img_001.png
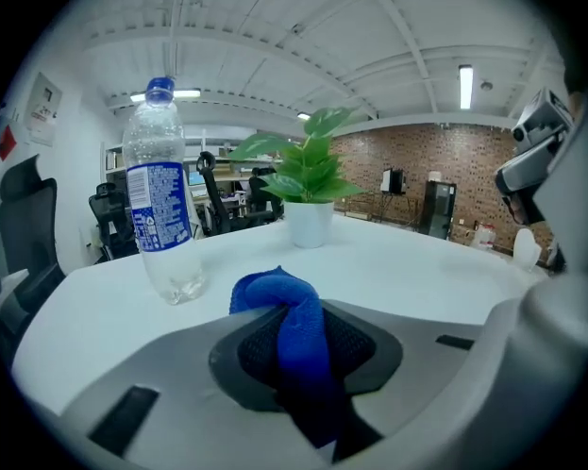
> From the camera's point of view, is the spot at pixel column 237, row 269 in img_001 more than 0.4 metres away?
No.
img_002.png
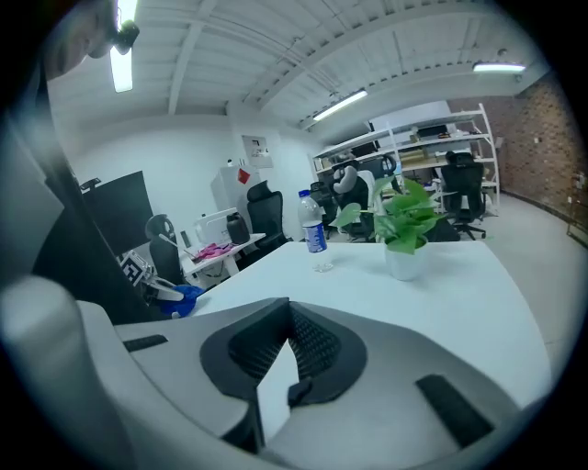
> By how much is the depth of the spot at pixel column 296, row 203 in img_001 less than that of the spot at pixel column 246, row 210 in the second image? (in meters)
1.38 metres.
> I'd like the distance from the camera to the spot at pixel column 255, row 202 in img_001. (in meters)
2.04 metres.
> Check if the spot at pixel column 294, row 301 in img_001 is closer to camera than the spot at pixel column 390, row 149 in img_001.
Yes.
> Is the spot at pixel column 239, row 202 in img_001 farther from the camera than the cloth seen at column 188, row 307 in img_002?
Yes.
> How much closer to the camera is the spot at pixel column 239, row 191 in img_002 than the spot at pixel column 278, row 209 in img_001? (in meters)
0.62 metres.
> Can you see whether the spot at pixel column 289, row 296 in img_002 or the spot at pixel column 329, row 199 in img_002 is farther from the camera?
The spot at pixel column 329, row 199 in img_002.
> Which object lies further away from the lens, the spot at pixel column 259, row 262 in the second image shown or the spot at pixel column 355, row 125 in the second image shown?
The spot at pixel column 355, row 125 in the second image shown.
